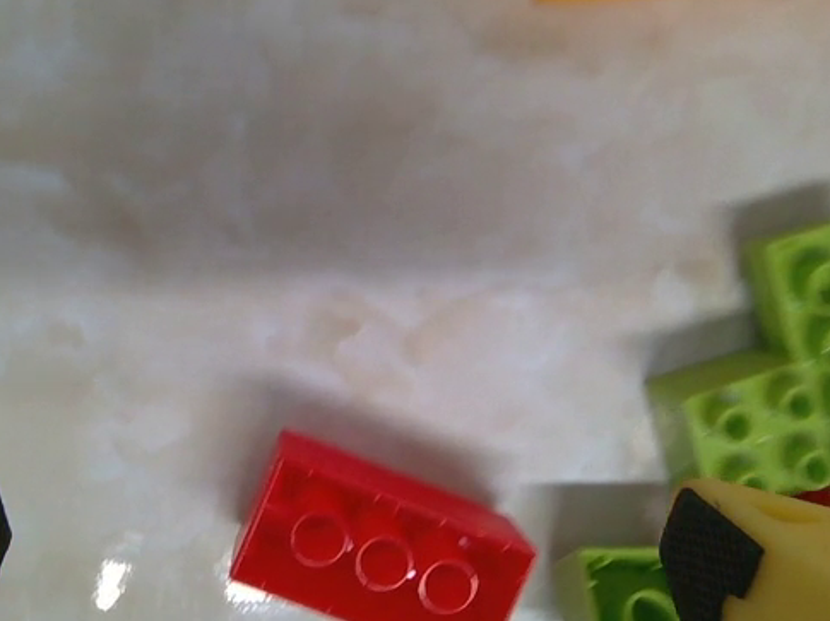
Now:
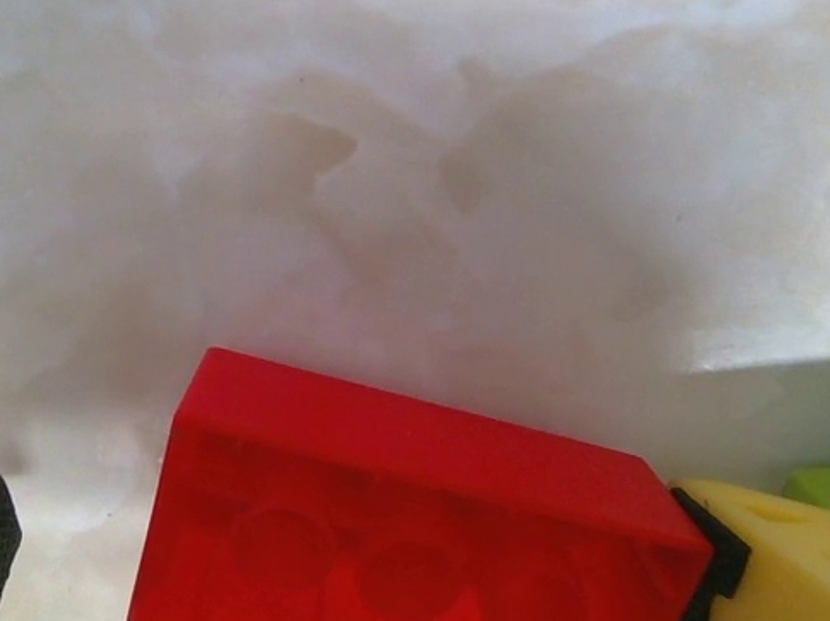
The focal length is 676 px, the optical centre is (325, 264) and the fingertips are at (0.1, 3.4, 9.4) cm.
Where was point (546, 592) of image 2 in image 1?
[448, 577]
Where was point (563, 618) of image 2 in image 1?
[462, 593]
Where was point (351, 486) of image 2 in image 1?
[354, 505]
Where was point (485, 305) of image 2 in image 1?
[425, 419]
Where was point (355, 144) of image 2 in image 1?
[360, 327]
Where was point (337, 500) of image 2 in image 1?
[346, 513]
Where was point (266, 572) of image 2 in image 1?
[304, 555]
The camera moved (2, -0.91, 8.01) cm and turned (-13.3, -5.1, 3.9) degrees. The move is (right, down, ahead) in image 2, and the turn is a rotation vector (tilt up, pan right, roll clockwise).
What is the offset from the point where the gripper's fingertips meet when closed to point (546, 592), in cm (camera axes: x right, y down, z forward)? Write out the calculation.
Match in image 1: (448, 577)
Lens distortion: small
With the camera's turn undone = (448, 577) rotated by (13.3, 5.1, -3.9) degrees = (515, 396)
Parallax in y = 396 − 592 = -196 px
Pixels from centre = 396 − 264 = 132 px
Depth = (focal length × move down − pixels from centre × move ahead) / parallax = (676 × (-0.91) − 132 × 8.01) / (-196) = (-615.16 − 1057.32) / (-196) = -1672.48 / (-196) = 8.5 cm
Right of the camera = (x − centre x) × depth / focal length = (546 − 325) × 8.5 / 676 = 2.8 cm
Down from the camera = (y − centre y) × depth / focal length = (592 − 264) × 8.5 / 676 = 4.1 cm
From the fingertips = (right, down, depth) − fingertips = (2.8, 4.1, 8.5) − (0.1, 3.4, 9.4) = (2.7, 0.7, -0.9) cm
Would closing now pinch that exact spot? maybe
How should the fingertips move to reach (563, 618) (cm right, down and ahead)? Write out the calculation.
Match in image 1: (462, 593)
Lens distortion: small
With the camera's turn undone = (462, 593) rotated by (13.3, 5.1, -3.9) degrees = (529, 410)
Parallax in y = 410 − 618 = -208 px
Pixels from centre = 410 − 264 = 146 px
Depth = (focal length × move down − pixels from centre × move ahead) / parallax = (676 × (-0.91) − 146 × 8.01) / (-208) = (-615.16 − 1169.46) / (-208) = -1784.62 / (-208) = 8.6 cm
Right of the camera = (x − centre x) × depth / focal length = (563 − 325) × 8.6 / 676 = 3.0 cm
Down from the camera = (y − centre y) × depth / focal length = (618 − 264) × 8.6 / 676 = 4.5 cm
From the fingertips = (right, down, depth) − fingertips = (3.0, 4.5, 8.6) − (0.1, 3.4, 9.4) = (2.9, 1.1, -0.8) cm
Would closing now pinch that exact spot? maybe
